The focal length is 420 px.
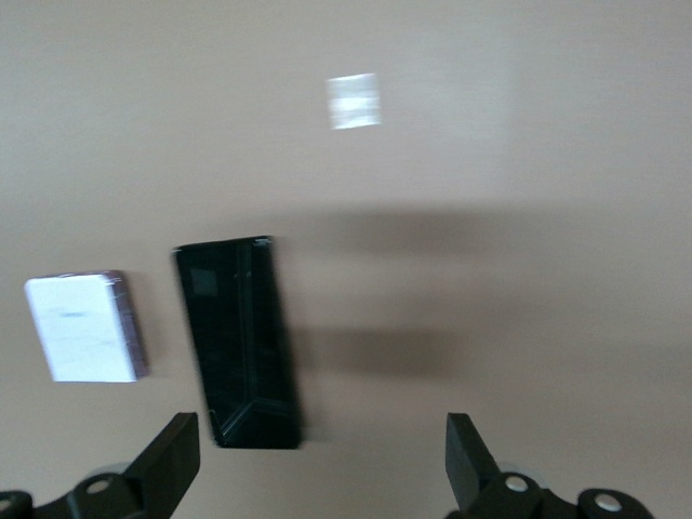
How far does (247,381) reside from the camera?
30.2 cm

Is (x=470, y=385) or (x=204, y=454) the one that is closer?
(x=470, y=385)

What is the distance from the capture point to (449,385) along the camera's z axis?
0.943 feet

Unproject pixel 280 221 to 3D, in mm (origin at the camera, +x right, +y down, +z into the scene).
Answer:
(-46, -29, 281)

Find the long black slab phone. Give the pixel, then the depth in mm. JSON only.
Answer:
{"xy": [239, 337], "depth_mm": 294}

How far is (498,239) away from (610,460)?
171mm

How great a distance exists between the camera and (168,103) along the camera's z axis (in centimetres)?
27.4

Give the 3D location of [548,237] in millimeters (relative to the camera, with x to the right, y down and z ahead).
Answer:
(121, -16, 253)

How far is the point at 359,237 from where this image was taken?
0.273 meters

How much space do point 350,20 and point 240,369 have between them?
0.239 m

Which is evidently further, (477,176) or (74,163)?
(74,163)

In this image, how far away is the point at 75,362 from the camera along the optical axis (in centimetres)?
31.9

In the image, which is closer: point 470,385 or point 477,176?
point 477,176

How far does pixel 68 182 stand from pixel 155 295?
10.2 cm

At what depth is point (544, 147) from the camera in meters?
0.241

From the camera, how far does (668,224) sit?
239 millimetres

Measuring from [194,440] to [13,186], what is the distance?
28.2cm

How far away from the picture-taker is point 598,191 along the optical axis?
242 mm
